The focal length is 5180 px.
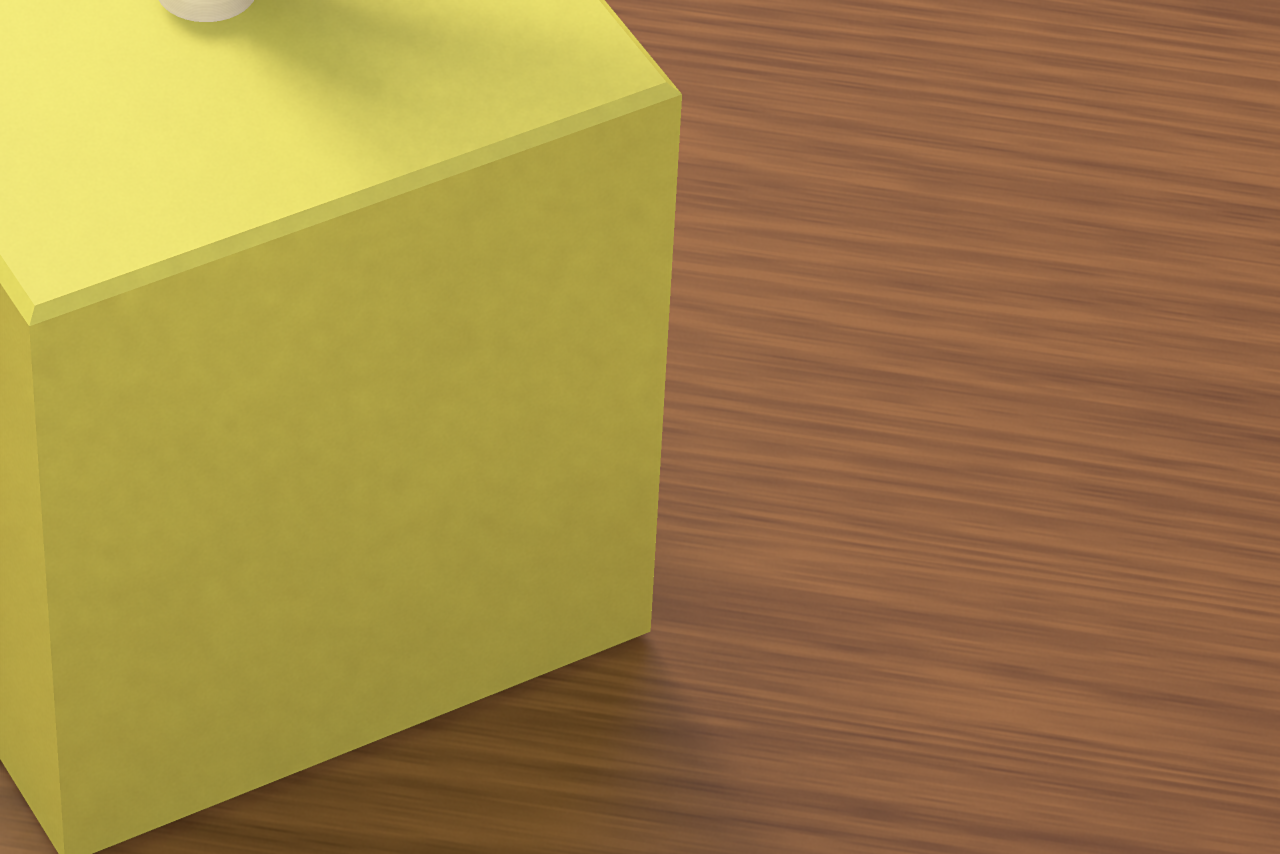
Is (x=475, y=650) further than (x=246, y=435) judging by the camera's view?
Yes

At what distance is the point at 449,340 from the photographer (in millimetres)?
883

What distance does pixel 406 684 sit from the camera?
3.090 ft

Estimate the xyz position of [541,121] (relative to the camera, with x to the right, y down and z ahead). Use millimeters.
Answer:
(-16, -51, 863)

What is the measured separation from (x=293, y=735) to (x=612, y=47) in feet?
0.477

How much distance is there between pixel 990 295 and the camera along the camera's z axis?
1.038 metres

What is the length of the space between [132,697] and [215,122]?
0.357 ft

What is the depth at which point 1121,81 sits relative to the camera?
1084 mm

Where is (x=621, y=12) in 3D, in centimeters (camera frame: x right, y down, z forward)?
(-0.4, -8.7, 109.3)

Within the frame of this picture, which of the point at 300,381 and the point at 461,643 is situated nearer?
the point at 300,381

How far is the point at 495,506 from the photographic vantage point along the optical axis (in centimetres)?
92.0

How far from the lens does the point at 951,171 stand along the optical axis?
106.3 cm

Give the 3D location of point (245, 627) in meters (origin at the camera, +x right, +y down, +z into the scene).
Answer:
(-0.069, 0.035, 0.907)

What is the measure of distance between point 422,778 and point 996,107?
0.713 feet

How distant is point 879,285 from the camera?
103.9 cm

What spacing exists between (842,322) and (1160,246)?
6.9 centimetres

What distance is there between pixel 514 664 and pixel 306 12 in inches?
5.54

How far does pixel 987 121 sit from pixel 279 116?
0.250 m

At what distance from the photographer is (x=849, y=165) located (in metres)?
1.063

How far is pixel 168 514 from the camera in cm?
87.6
